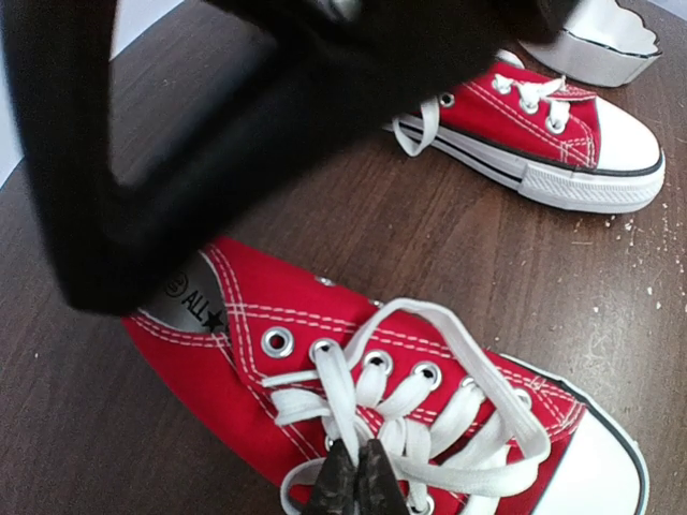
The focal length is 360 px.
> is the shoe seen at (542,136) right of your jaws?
Yes
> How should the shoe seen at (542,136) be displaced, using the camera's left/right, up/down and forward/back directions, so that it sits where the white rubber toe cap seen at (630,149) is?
5.0 cm right, then 0.2 cm down, then 0.9 cm back
